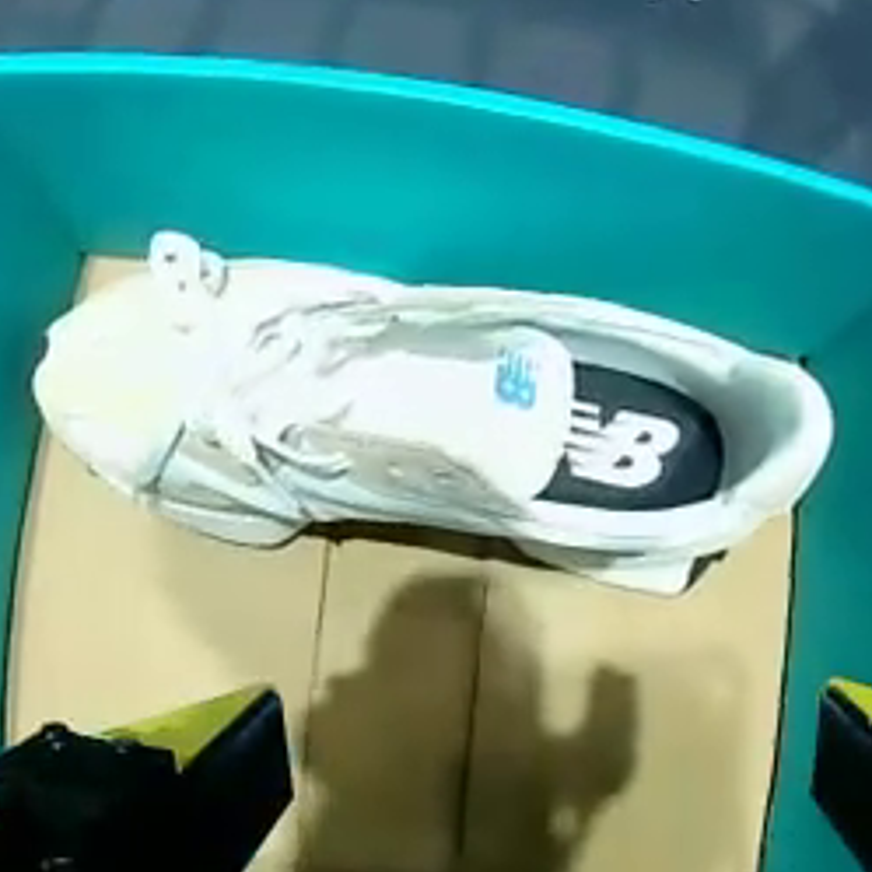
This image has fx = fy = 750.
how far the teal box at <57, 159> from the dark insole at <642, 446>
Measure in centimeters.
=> 25.5 centimeters.
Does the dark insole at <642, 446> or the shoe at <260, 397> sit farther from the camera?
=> The dark insole.
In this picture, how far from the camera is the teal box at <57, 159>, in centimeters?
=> 22.3 centimeters.
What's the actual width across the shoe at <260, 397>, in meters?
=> 0.073 meters.
